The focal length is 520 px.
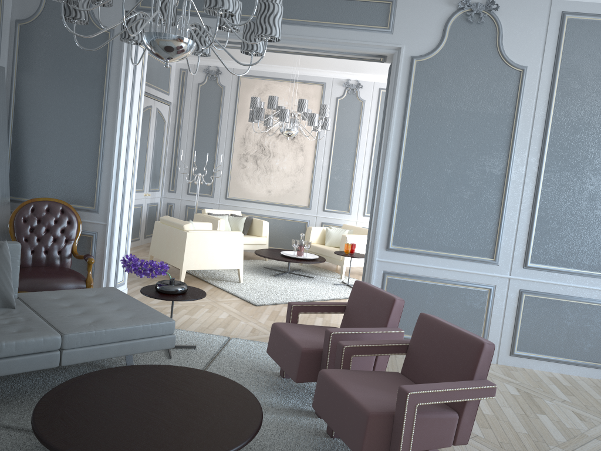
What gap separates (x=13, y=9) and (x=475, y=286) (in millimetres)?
4174

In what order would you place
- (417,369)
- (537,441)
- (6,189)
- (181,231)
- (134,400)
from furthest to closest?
(181,231), (6,189), (537,441), (417,369), (134,400)

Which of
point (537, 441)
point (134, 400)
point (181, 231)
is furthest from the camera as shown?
point (181, 231)

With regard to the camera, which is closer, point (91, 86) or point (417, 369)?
point (417, 369)

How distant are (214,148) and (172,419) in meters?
6.05

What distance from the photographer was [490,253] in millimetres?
3834

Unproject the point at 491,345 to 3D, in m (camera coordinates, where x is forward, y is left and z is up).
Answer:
(2.19, -0.80, -0.54)

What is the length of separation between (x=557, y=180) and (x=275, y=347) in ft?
7.80

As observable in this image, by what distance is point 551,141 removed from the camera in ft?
12.3

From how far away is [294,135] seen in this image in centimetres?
618

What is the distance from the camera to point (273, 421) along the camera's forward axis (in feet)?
8.41

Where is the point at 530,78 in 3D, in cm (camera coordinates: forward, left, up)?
(372, -164, 98)

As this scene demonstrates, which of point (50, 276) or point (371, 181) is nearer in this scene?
point (50, 276)

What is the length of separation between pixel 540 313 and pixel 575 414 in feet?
2.81

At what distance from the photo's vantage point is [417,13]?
3.78 m

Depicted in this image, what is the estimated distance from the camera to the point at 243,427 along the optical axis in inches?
79.0

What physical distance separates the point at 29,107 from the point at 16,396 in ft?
8.29

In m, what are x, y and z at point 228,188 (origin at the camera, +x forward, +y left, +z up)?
(7.73, 1.07, 0.41)

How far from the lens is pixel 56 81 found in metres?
4.12

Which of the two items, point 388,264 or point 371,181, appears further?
point 371,181

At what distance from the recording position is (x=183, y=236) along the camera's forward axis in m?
5.17

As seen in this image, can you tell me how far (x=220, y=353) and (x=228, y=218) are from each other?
3908 millimetres

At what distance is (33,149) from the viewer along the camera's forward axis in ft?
13.7
